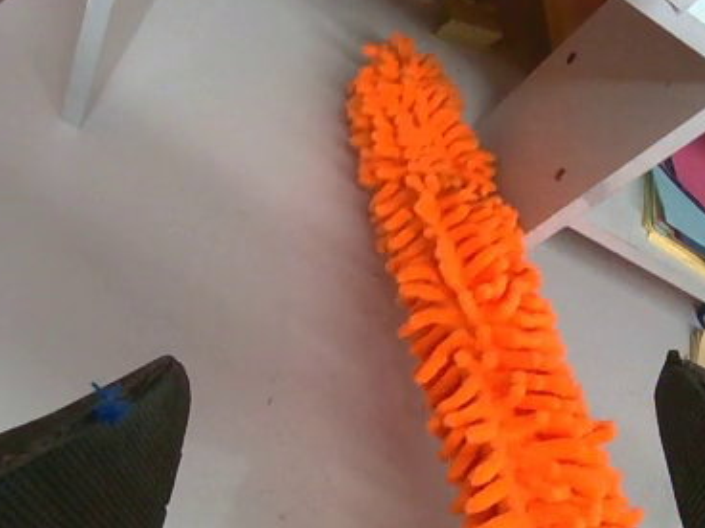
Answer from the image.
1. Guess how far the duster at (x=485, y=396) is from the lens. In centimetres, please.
33.2 centimetres
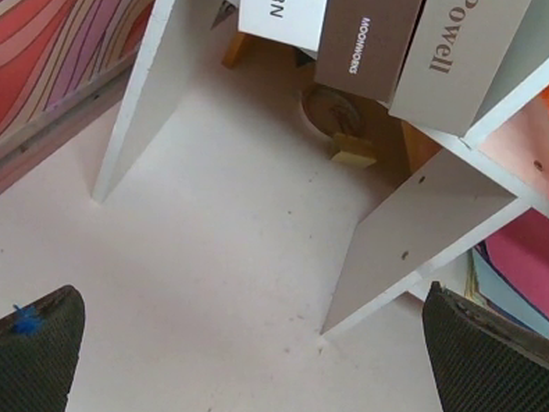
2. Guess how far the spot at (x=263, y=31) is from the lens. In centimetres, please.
27.2 centimetres
